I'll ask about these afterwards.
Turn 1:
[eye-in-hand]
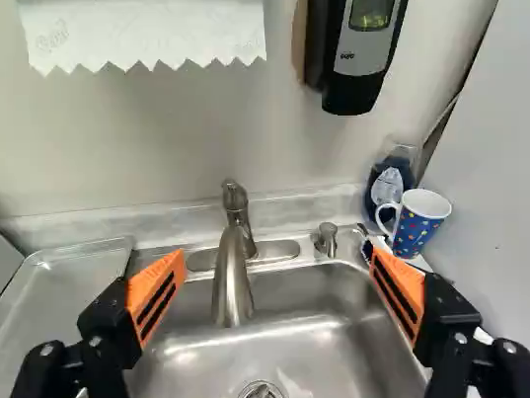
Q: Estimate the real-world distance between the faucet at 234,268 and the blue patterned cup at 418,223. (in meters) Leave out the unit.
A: 0.367
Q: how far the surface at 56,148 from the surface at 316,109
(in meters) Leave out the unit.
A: 0.498
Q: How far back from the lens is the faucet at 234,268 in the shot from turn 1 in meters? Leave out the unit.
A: 0.294
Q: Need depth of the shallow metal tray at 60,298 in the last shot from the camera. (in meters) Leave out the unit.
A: 0.495
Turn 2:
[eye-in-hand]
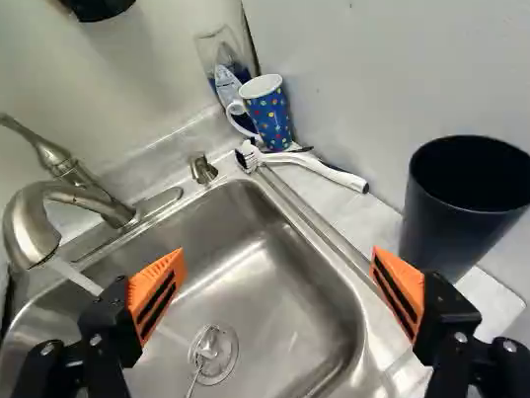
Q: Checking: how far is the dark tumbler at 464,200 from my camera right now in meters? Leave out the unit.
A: 0.224
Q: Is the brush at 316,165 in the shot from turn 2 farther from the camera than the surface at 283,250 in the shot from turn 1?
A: no
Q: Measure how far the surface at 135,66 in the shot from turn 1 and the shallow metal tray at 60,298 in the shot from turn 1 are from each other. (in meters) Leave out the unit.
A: 0.480
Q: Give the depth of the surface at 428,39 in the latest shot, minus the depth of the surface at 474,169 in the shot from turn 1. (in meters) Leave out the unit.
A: -0.191
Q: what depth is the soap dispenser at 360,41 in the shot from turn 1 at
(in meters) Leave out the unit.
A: 0.307
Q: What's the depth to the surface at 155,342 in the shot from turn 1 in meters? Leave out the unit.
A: 0.558
